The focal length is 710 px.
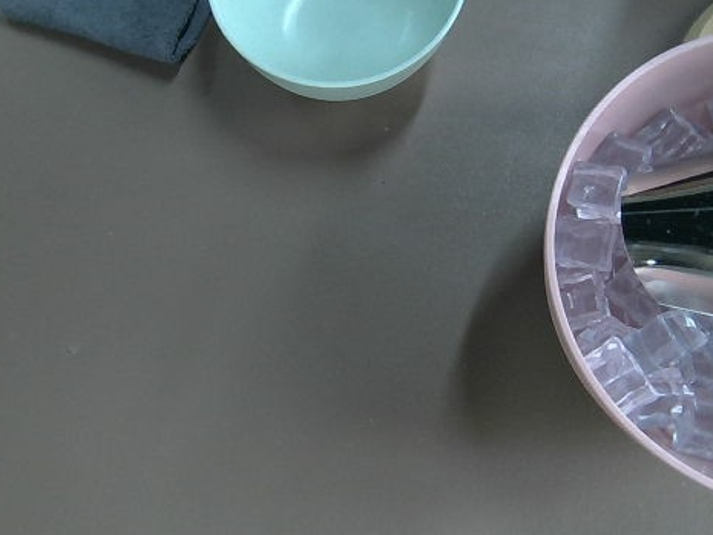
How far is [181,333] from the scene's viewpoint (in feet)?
1.26

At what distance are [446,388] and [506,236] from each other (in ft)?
0.29

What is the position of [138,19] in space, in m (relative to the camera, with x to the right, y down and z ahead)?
(-0.127, -0.144, 0.414)

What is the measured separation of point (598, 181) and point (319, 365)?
168mm

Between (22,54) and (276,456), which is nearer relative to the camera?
(276,456)

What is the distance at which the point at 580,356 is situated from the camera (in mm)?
277

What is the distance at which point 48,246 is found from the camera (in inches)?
15.68

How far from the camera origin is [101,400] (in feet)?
1.24

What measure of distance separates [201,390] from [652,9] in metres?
0.33

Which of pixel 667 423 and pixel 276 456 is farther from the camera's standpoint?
pixel 276 456

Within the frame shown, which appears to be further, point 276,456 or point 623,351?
point 276,456

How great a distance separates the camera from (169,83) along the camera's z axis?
1.369ft

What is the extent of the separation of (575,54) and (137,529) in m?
0.35

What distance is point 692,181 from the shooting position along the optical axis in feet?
1.00

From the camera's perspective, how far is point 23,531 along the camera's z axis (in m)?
0.36

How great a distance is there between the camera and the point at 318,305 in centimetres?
38.4

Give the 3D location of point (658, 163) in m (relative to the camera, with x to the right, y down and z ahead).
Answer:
(0.138, -0.048, 0.327)

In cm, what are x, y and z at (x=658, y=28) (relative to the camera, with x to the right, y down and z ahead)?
(17.3, -13.7, 41.1)

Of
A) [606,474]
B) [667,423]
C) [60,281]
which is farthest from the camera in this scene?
[60,281]

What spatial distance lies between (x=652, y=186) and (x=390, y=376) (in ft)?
0.52

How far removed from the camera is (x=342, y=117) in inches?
16.03

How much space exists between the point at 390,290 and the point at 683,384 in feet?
0.49

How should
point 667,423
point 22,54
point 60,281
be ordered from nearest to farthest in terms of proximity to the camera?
point 667,423 < point 60,281 < point 22,54
